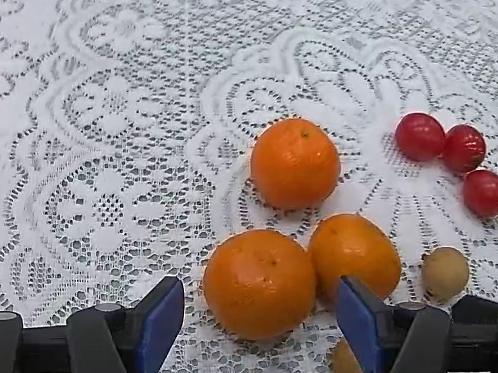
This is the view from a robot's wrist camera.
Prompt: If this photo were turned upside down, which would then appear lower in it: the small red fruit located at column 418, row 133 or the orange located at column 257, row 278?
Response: The small red fruit.

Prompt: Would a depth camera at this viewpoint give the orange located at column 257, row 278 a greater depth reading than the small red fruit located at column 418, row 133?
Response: No.

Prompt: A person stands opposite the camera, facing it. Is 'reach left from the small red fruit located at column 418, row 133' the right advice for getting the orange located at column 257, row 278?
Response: No.

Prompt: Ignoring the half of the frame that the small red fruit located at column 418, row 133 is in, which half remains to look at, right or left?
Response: Left.

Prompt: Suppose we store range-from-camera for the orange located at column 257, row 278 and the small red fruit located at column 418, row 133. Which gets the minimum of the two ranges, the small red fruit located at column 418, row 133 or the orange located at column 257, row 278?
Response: The orange.

